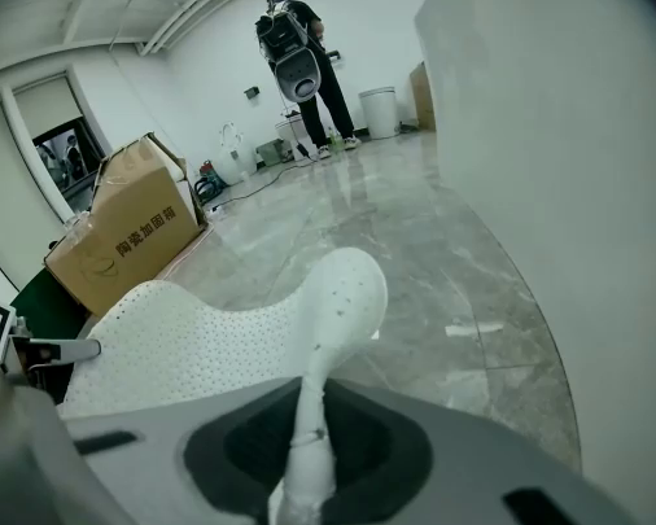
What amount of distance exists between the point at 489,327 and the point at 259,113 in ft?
10.627

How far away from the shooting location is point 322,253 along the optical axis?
1.617ft

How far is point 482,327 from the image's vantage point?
236 mm

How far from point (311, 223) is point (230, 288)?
330 millimetres

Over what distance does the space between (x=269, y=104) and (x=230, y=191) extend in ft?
4.616

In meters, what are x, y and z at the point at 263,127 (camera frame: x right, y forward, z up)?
(-0.875, 2.449, 1.935)

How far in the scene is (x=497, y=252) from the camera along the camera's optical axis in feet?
1.090

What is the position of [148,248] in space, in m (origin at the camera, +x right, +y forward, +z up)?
(-0.889, 0.763, 0.095)

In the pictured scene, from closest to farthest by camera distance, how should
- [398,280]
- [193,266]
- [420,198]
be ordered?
1. [398,280]
2. [420,198]
3. [193,266]

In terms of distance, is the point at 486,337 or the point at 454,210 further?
the point at 454,210

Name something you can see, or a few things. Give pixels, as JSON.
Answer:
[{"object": "mat", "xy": [301, 436]}]

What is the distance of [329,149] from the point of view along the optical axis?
1913 mm

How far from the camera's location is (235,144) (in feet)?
7.456

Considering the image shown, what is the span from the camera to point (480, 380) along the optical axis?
0.184m

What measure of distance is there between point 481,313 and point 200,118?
375.7 centimetres

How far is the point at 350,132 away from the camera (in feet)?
5.616

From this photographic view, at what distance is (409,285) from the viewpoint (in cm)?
33.7

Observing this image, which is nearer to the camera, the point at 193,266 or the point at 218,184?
the point at 193,266
